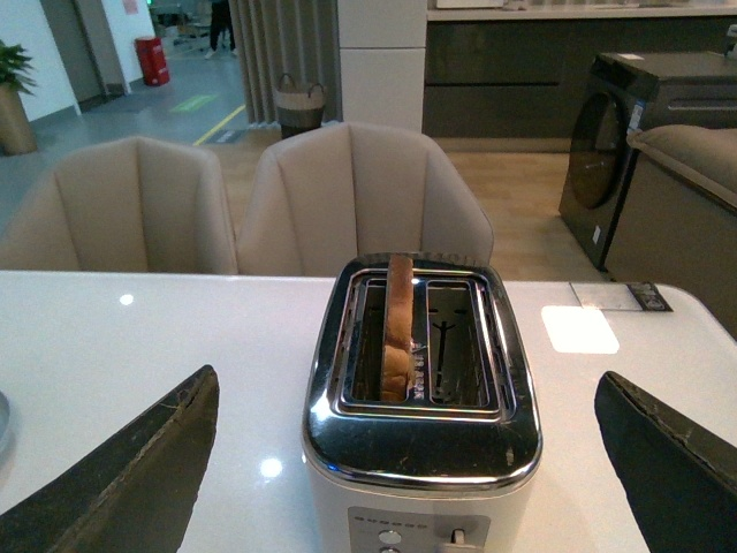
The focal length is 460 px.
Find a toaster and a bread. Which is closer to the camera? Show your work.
Toaster: at (426, 472), depth ~ 25.4 cm
Bread: at (397, 368), depth ~ 31.7 cm
Compare the depths: 25.4 < 31.7
Answer: toaster
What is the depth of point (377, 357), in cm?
38.1
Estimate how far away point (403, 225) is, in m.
0.934
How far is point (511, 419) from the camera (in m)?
0.280
